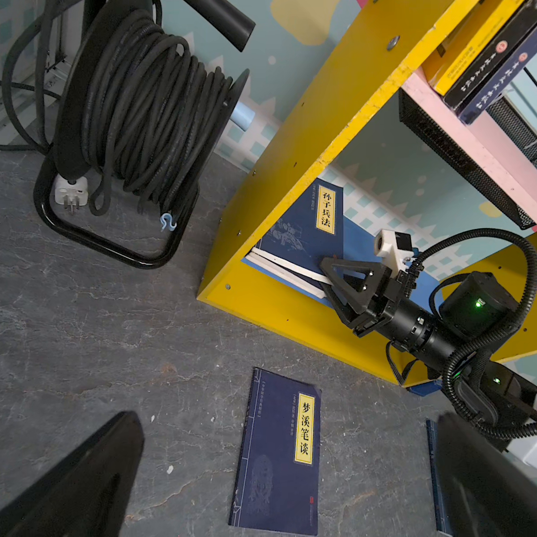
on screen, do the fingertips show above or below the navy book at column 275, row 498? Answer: In the photo, the fingertips are above the navy book at column 275, row 498.
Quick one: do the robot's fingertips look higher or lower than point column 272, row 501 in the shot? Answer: In the shot, the robot's fingertips appear higher than point column 272, row 501.
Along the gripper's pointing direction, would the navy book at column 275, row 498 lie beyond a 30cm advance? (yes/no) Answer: no
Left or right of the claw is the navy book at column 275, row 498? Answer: Looks like left.
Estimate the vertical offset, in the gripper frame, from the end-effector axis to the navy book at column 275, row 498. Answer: Move 37.2cm down.
